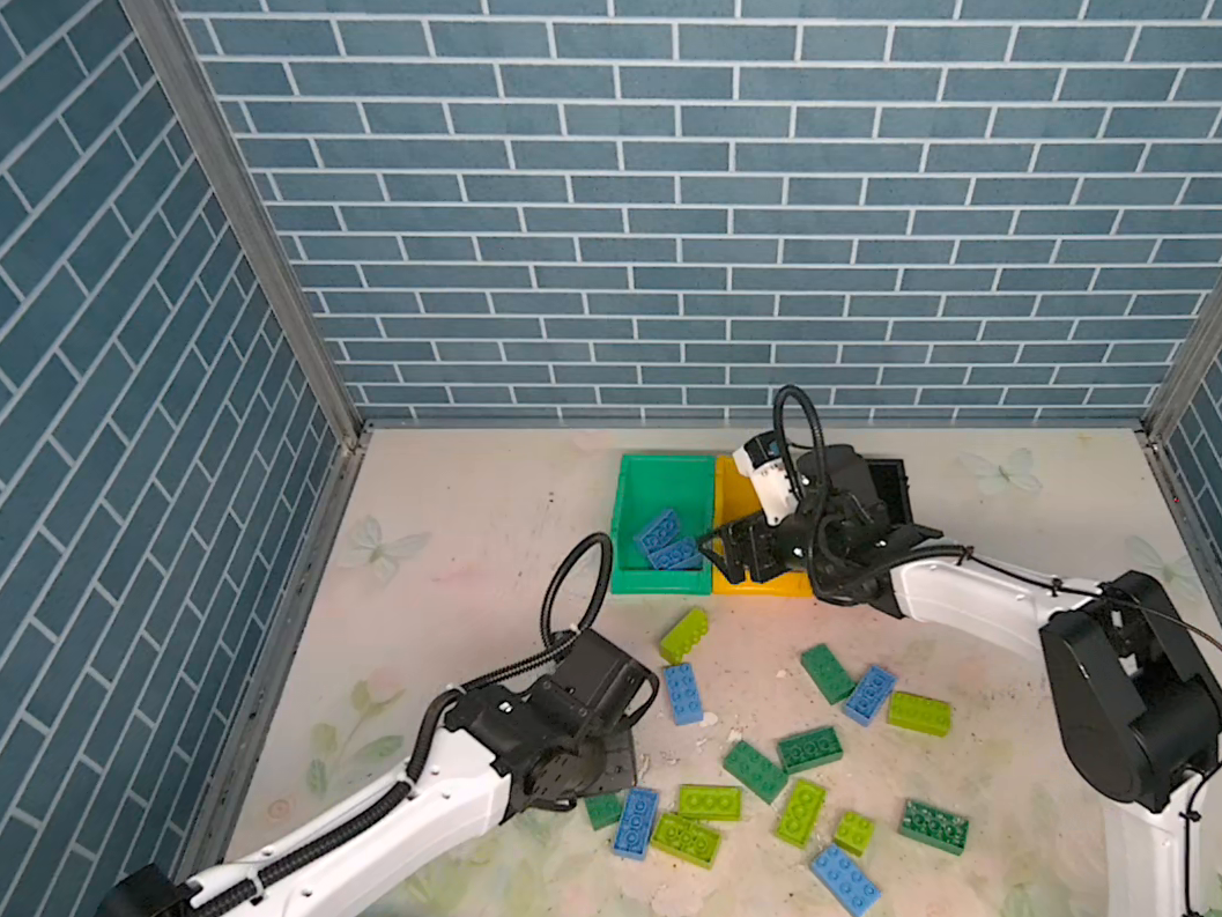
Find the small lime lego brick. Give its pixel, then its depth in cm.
(856, 833), 85.3 cm
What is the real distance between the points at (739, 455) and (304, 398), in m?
0.656
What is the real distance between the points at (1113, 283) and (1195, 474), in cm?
30.9
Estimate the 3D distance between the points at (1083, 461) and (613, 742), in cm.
81.5
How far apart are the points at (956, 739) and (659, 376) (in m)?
0.621
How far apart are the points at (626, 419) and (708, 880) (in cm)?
67.2
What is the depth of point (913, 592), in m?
0.711
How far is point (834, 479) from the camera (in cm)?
77.2
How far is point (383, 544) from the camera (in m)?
1.104
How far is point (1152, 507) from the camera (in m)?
1.165
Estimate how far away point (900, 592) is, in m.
0.716
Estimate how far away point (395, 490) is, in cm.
116.0
